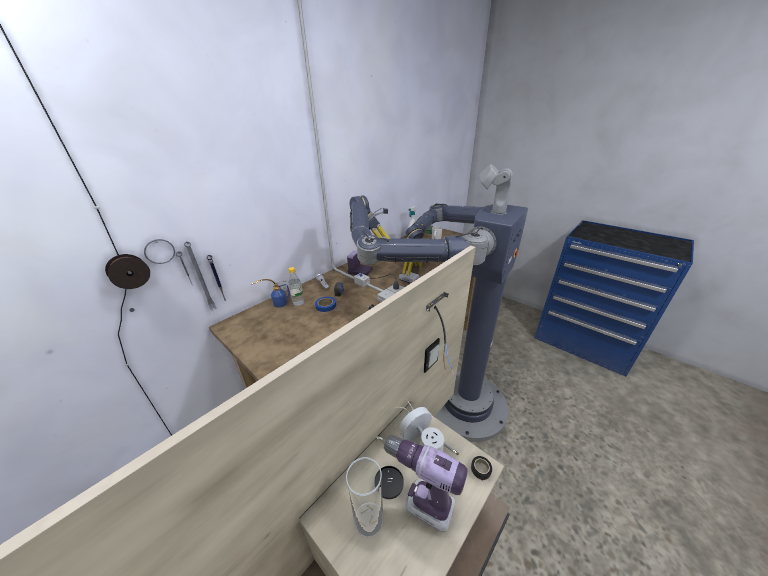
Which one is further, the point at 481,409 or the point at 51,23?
the point at 481,409

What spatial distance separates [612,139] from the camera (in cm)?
211.5

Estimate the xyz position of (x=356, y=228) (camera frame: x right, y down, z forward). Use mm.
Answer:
(-119, -258, 1276)

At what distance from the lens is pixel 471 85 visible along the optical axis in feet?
8.006

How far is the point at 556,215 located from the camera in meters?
2.554

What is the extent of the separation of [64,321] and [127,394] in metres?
0.424

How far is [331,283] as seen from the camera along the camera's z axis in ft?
5.949

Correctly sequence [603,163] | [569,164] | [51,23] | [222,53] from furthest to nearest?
[569,164] > [603,163] > [222,53] > [51,23]

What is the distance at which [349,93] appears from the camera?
1.624m

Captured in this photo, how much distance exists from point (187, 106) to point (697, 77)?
275.3 cm

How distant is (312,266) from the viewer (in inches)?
72.46

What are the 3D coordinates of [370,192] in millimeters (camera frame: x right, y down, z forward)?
(-92, -648, 1996)

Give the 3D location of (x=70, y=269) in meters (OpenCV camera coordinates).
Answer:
(-1.108, -0.065, 1.039)

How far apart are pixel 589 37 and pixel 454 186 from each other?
1.300m

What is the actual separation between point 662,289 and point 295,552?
2.371m

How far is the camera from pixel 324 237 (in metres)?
1.834

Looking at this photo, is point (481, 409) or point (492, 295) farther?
point (481, 409)

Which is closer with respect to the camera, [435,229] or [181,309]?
[181,309]

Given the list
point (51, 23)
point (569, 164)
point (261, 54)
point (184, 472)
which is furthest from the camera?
point (569, 164)

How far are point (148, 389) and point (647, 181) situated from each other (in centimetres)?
328.1

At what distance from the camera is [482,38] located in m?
2.337

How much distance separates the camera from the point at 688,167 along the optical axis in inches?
75.68

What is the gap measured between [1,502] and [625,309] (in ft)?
11.007
